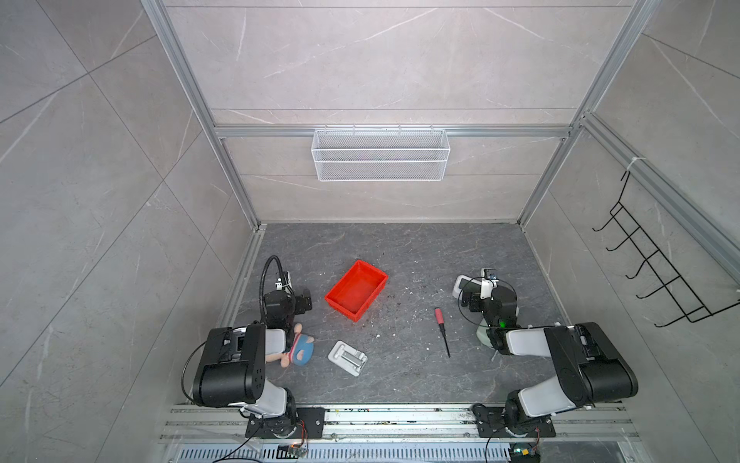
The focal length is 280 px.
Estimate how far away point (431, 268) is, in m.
1.08
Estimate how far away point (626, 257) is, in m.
0.78
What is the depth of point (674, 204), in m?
0.62
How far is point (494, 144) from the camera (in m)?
1.00
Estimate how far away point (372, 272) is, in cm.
101.7
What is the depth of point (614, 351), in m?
0.48
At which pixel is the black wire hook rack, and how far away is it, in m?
(672, 280), 0.636 m
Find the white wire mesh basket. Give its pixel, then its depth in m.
(336, 154), 0.921 m
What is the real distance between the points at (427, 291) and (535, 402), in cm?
47.3
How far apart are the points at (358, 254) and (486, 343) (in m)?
0.56
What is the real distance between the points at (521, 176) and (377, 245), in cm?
63.0
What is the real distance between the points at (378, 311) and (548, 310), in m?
0.59
